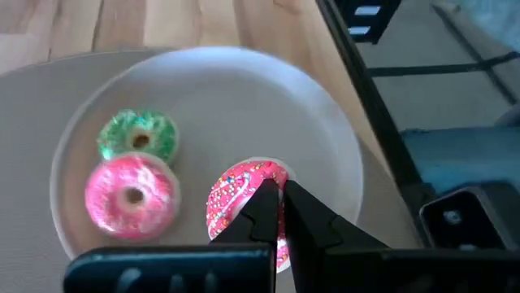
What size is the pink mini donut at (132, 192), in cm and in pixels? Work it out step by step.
Actual size ≈ 5.1 cm
Edges: (85, 196), (179, 196)
Apparent size = 179 - 85 = 94 px
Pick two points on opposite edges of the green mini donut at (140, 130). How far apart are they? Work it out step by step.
Actual size ≈ 4.7 cm
Edges: (99, 133), (178, 137)
Apparent size = √((178 - 99)² + (137 - 133)²) = 79 px
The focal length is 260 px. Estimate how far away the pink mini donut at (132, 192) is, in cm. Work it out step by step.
Depth = focal length · actual size / apparent size = 260 · 5.1 / 94 = 14.1 cm
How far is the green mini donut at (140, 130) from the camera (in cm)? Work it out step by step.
Depth = focal length · actual size / apparent size = 260 · 4.7 / 79 = 15.5 cm
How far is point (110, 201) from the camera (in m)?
0.143
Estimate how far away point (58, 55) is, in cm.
21.1
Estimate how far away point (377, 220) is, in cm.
17.0
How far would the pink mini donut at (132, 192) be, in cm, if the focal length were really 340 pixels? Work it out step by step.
Depth = focal length · actual size / apparent size = 340 · 5.1 / 94 = 18.4 cm
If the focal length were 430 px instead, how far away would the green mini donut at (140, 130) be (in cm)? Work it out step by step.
Depth = focal length · actual size / apparent size = 430 · 4.7 / 79 = 25.6 cm
